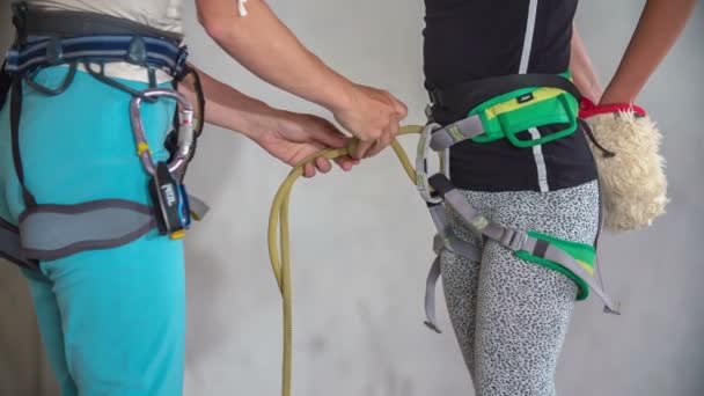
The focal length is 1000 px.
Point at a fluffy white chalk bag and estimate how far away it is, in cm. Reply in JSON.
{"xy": [627, 163], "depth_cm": 134.5}
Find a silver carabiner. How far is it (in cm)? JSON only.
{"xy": [182, 131], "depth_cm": 122.9}
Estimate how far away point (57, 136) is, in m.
1.140
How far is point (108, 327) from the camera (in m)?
1.152
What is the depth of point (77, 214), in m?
1.132
